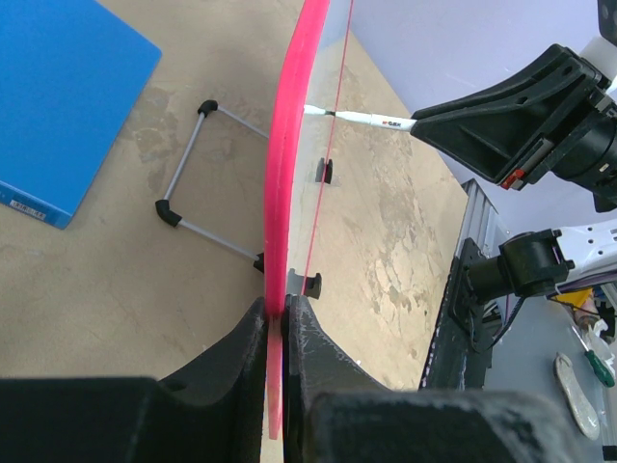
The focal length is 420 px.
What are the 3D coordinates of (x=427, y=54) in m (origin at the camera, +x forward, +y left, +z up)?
(0.775, -0.222, 0.330)

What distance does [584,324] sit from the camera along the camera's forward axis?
1.003 meters

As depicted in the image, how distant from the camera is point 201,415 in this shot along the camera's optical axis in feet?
0.177

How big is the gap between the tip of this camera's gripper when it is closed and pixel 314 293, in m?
0.260

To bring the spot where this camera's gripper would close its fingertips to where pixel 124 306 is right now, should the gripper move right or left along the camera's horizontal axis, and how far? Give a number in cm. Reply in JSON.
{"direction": "left", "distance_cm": 12.4}

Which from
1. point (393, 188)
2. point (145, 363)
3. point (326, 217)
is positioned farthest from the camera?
point (393, 188)

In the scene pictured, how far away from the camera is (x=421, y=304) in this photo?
573mm

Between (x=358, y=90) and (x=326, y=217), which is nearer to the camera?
(x=326, y=217)

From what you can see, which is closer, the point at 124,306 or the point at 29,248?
the point at 29,248

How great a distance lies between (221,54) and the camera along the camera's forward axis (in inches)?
18.81

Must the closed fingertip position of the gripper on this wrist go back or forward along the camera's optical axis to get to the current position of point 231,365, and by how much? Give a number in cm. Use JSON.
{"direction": "back", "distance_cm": 6.1}

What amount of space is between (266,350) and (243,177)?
0.323m

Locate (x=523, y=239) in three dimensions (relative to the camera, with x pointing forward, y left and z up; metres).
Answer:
(0.589, -0.307, -0.012)

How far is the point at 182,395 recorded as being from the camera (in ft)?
0.215

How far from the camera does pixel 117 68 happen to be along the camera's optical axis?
0.357 meters

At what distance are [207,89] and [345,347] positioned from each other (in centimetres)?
31.2

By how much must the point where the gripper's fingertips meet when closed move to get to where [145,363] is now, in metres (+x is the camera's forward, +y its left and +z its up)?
(0.143, 0.107, -0.067)

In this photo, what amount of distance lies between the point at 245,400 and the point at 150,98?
1.183 feet

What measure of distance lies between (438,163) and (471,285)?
10.48 inches

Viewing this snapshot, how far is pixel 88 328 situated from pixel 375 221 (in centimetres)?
39.0

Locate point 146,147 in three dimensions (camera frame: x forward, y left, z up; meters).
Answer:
(0.361, 0.142, 0.074)

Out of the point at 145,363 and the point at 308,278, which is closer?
the point at 145,363

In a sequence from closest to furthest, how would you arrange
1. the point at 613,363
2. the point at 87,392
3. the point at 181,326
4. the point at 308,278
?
the point at 87,392, the point at 181,326, the point at 308,278, the point at 613,363

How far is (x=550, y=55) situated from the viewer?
1.020 feet

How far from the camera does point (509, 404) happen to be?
35mm

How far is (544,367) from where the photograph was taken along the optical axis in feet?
2.526

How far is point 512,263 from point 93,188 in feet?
1.788
